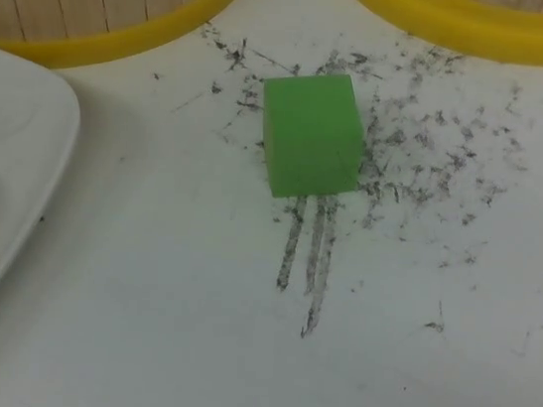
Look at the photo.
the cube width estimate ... 0.037 m
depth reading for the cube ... 0.339 m
